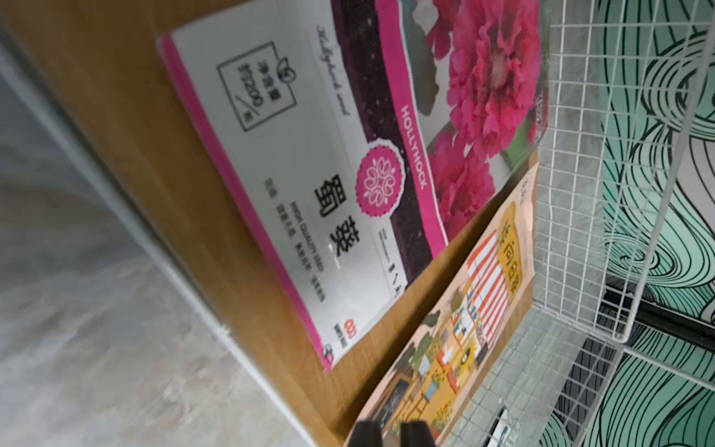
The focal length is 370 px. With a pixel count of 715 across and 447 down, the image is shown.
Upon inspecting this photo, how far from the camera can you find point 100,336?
0.334 feet

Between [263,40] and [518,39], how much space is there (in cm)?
12.8

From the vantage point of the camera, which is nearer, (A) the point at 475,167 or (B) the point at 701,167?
(A) the point at 475,167

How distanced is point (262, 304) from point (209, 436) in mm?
48

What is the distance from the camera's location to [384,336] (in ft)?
0.575

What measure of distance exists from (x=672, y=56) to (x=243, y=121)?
13.65 inches

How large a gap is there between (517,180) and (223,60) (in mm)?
177

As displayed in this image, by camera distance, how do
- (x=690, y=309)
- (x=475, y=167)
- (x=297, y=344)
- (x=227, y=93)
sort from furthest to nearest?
(x=690, y=309) > (x=475, y=167) > (x=297, y=344) > (x=227, y=93)

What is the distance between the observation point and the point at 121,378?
0.108m

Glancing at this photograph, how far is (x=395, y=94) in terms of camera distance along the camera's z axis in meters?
0.128

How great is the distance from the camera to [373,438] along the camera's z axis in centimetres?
8.5

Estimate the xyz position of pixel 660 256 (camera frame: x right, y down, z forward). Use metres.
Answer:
(0.444, 0.045, 0.504)

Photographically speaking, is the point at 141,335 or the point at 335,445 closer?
the point at 141,335

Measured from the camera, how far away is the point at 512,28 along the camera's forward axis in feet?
0.533

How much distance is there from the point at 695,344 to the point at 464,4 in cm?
74.6

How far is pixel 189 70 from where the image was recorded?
0.299 feet

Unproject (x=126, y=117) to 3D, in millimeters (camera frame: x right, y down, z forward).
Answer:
(-51, -22, 89)

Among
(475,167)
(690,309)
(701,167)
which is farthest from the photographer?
(690,309)

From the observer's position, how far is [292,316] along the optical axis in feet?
0.448

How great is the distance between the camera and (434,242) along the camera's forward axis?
0.170m

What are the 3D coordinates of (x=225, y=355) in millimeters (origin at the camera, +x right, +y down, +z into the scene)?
(-43, 41, 128)

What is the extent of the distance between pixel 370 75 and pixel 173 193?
0.066m
